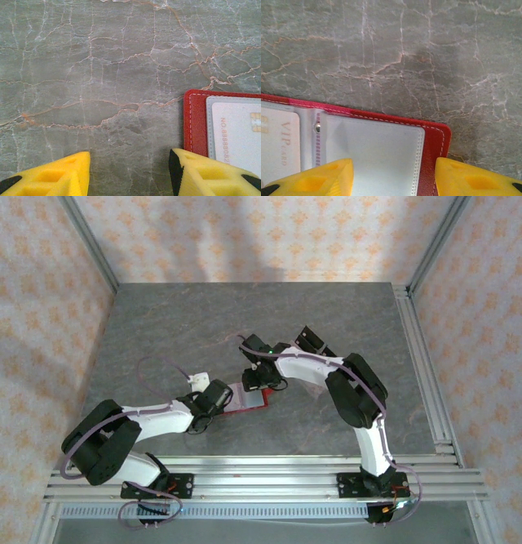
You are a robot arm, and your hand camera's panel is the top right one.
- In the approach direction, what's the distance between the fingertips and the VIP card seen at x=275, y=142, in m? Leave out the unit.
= 0.020
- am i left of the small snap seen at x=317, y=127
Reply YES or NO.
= NO
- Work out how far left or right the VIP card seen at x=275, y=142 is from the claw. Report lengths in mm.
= left 79
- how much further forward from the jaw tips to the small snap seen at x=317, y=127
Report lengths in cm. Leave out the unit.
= 2.1
